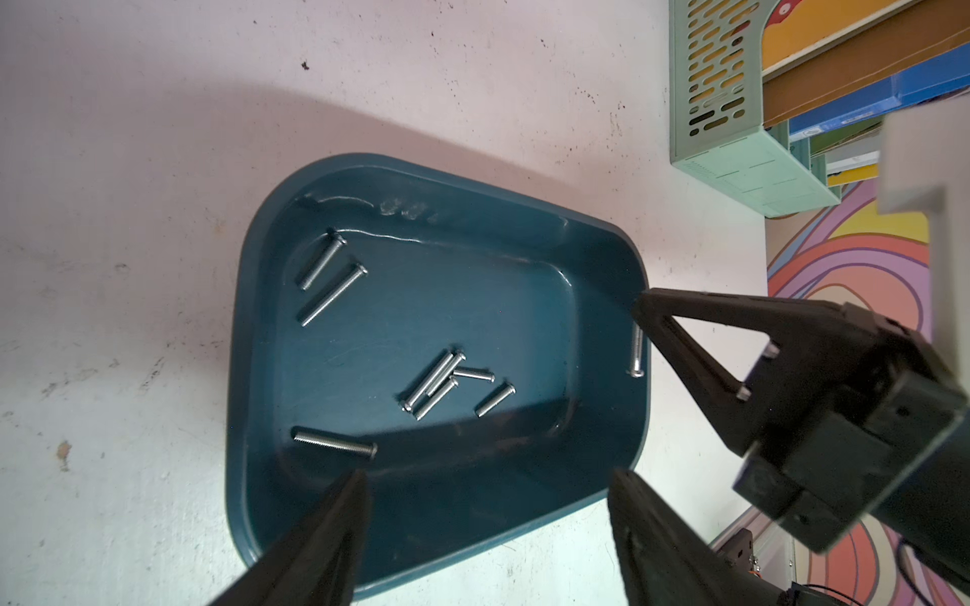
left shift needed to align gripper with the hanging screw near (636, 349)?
No.
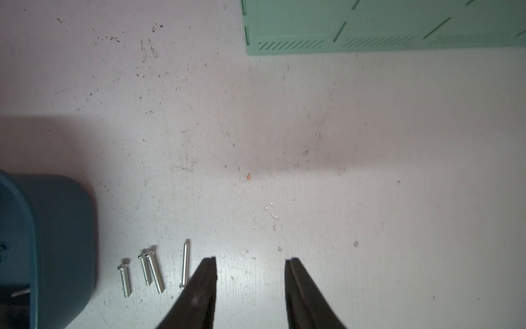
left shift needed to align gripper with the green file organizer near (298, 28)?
No.
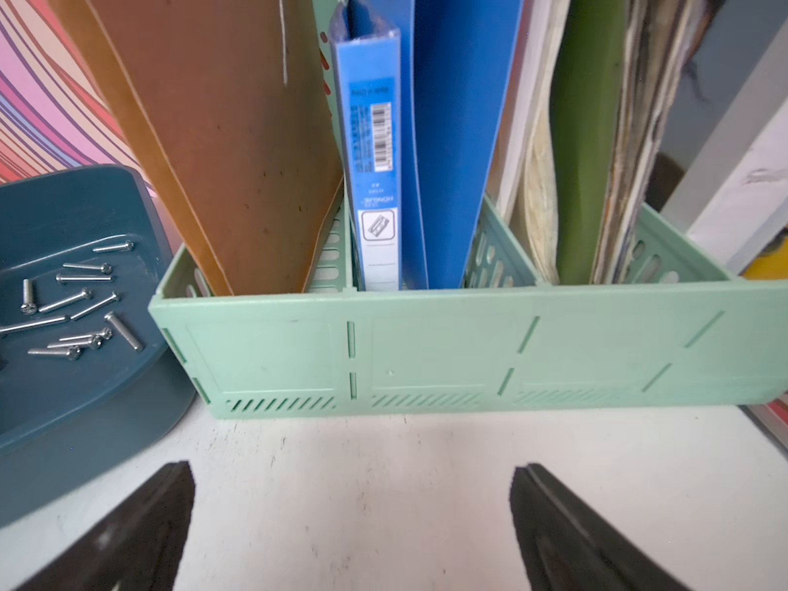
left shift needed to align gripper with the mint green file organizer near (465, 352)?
No.
